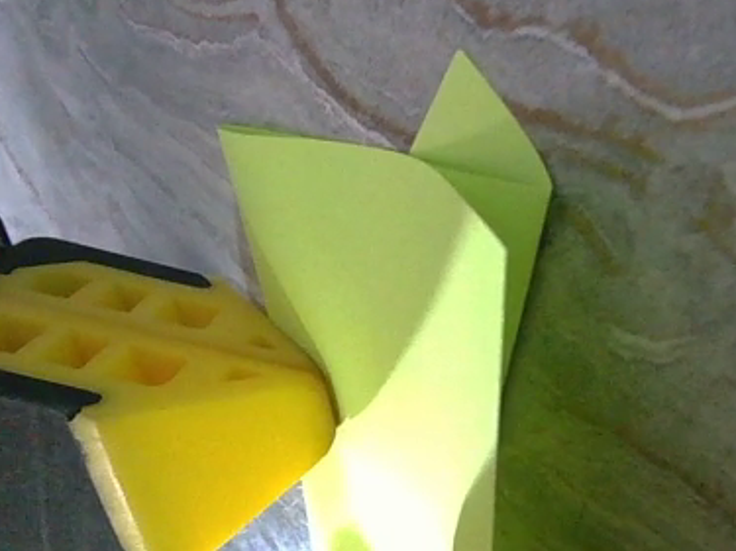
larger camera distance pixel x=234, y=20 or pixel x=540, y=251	pixel x=234, y=20
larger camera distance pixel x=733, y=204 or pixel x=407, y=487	pixel x=407, y=487
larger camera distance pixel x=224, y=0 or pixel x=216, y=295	pixel x=216, y=295
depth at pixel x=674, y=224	2.4 inches
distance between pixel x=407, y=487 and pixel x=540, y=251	1.9 inches
